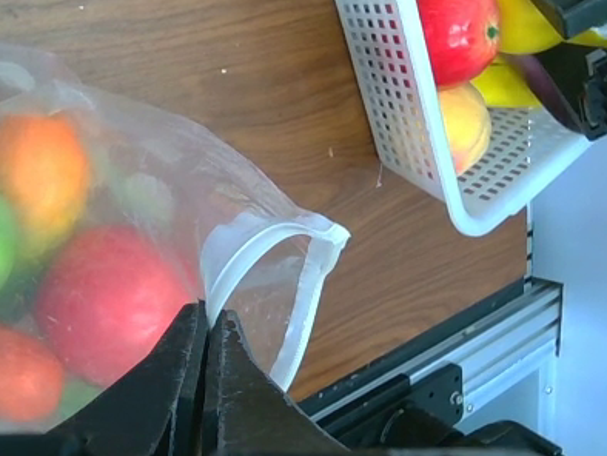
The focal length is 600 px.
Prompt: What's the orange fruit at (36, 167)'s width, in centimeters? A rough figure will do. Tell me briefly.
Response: The orange fruit at (36, 167) has a width of 4 centimeters.

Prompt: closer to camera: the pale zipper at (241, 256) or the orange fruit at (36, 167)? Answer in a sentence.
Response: When the pale zipper at (241, 256) and the orange fruit at (36, 167) are compared by distance to the camera, the closer is the pale zipper.

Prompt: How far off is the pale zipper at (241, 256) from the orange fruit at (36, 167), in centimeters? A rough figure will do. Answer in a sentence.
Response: The segment joining the orange fruit at (36, 167) and the pale zipper at (241, 256) has a length of 16 centimeters.

